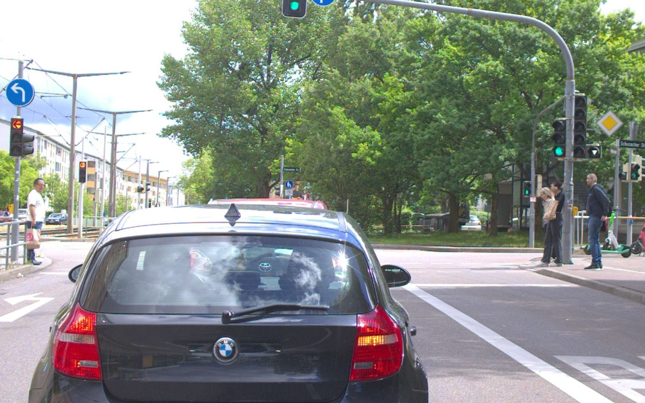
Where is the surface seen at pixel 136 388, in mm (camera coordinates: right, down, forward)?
(-729, 725, 5330)

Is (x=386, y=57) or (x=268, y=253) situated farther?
(x=386, y=57)

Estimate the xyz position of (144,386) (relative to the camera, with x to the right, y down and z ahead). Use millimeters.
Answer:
(-703, 726, 5375)

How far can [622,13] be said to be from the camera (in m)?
57.7

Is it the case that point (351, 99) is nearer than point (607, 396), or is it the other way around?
point (607, 396)

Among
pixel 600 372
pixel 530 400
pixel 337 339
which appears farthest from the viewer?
pixel 600 372

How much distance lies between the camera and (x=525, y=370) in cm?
1189

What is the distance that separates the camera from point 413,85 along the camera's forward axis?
219ft

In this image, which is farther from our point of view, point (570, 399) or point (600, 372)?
point (600, 372)

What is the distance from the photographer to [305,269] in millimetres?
6771

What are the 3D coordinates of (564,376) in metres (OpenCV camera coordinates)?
(2.04, 1.47, 11.55)

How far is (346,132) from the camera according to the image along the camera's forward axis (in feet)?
232

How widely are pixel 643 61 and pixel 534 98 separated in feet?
24.5

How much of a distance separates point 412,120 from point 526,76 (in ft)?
21.0

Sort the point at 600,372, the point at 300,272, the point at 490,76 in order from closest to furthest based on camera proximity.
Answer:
the point at 300,272, the point at 600,372, the point at 490,76

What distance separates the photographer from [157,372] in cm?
535

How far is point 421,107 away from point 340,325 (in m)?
60.3

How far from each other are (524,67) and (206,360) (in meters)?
53.6

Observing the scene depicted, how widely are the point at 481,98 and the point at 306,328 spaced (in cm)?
5552

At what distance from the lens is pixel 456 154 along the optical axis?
65558 mm

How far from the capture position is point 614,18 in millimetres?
58209

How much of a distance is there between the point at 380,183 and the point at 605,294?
46759mm

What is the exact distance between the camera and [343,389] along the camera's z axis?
5291 mm
